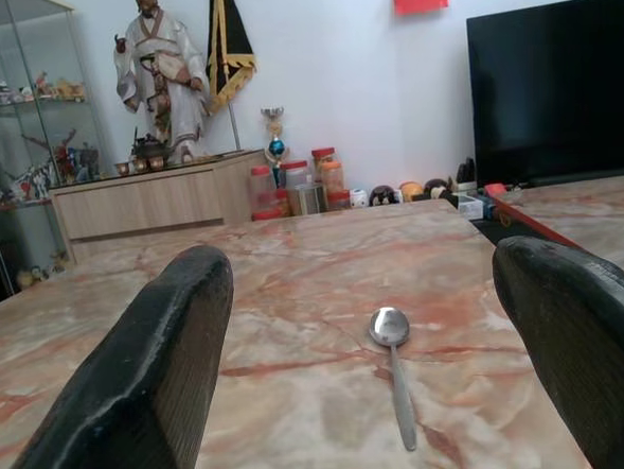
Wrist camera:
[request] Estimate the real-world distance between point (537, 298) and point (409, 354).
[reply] The distance of point (537, 298) from point (409, 354) is about 0.336 meters.
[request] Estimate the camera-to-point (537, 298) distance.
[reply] The camera sees point (537, 298) at a depth of 0.083 meters.
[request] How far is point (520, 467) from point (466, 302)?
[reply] Going straight from point (520, 467) to point (466, 302) covers 0.243 meters.
